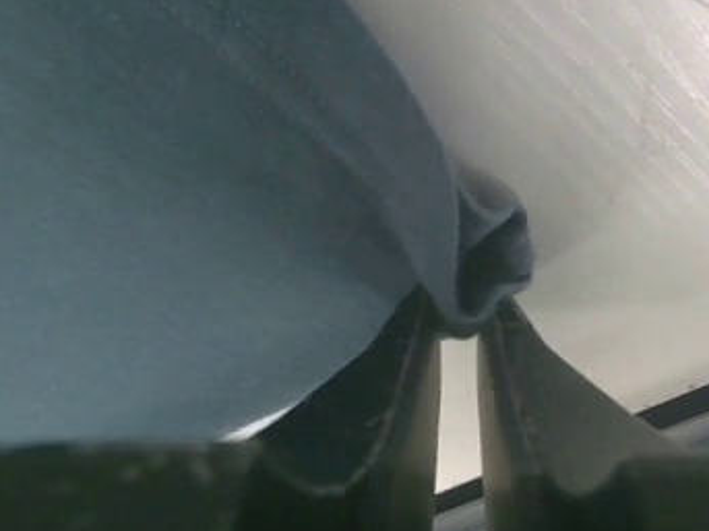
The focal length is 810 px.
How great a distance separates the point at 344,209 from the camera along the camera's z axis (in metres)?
0.131

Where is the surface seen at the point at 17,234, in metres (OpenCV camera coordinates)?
(-0.057, -0.006, 0.144)

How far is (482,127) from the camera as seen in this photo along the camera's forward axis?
0.120 meters

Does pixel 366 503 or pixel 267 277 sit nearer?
pixel 366 503

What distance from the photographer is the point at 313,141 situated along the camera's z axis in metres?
0.121

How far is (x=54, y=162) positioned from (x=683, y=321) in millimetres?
116

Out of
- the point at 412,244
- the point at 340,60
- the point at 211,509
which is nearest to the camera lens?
the point at 211,509

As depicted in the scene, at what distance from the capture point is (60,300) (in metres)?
0.157

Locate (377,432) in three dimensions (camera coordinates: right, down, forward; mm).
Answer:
(2, 16, 80)

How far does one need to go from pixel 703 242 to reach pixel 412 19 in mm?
67

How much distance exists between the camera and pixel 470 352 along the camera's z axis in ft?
0.551

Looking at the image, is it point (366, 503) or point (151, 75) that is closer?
point (366, 503)

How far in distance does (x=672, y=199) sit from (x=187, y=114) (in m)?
0.078

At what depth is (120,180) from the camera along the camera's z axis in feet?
0.433

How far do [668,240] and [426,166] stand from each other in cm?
4.7

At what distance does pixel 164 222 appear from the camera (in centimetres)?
13.8

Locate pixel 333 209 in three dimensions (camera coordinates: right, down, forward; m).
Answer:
(-0.003, -0.009, 0.131)

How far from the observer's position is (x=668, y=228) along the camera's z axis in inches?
5.20

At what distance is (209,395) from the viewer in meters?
0.176

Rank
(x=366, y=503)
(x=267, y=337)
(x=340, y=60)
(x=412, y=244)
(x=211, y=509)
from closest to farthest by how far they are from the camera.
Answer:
(x=211, y=509) → (x=366, y=503) → (x=340, y=60) → (x=412, y=244) → (x=267, y=337)

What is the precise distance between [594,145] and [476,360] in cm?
5.9

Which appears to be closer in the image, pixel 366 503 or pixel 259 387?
pixel 366 503
